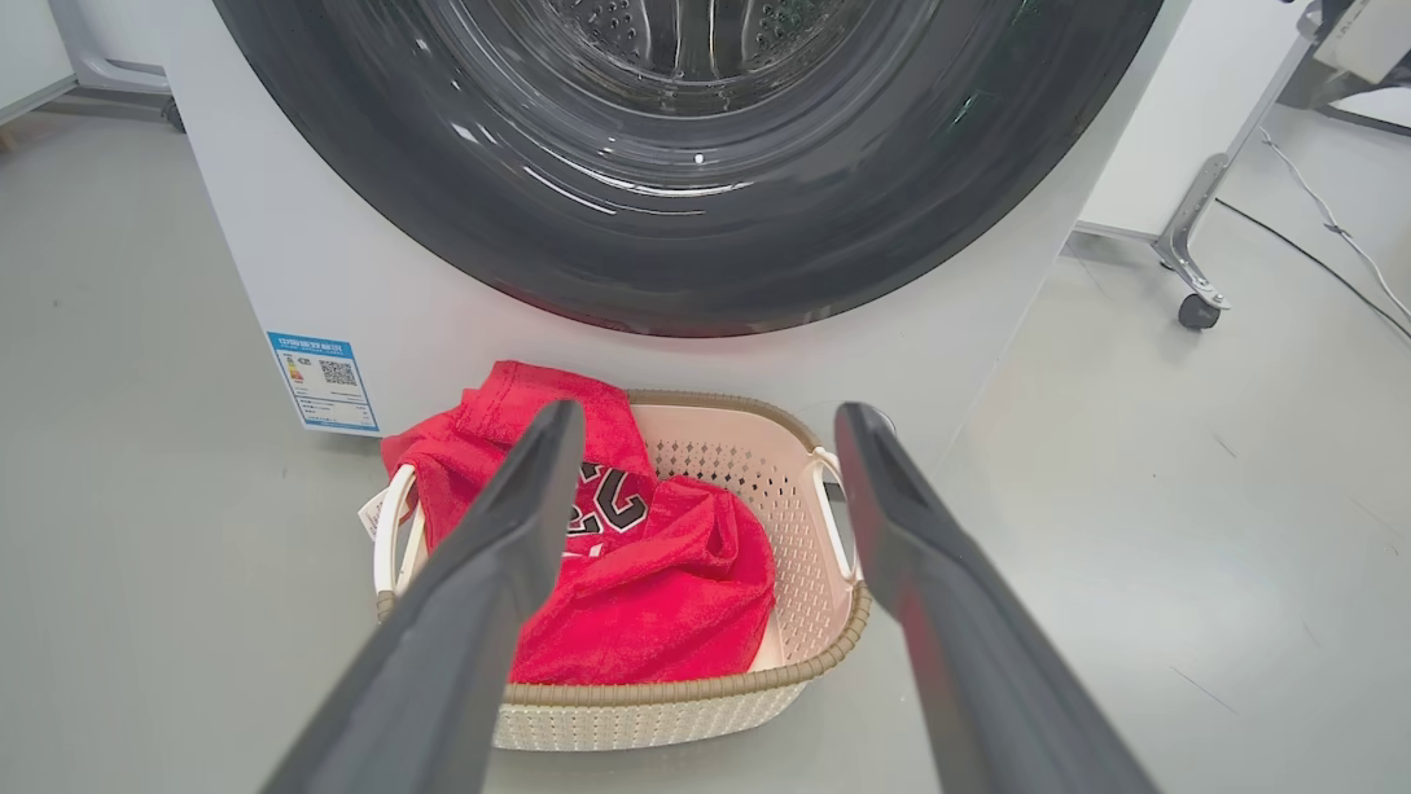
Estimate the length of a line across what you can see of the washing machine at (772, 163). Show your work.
Real size ≈ 59.2 cm
Opposite edges: (198, 163), (1103, 163)
Apparent size = 1103 − 198 = 905 px
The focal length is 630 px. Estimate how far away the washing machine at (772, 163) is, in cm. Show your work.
Depth = focal length × real size ÷ apparent size = 630 × 59.2 ÷ 905 = 41.2 cm
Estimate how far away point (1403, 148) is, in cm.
259.6
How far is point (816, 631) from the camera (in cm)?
42.2
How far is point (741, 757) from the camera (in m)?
0.443
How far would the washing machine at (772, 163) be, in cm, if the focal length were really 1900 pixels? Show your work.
Depth = focal length × real size ÷ apparent size = 1900 × 59.2 ÷ 905 = 124.3 cm
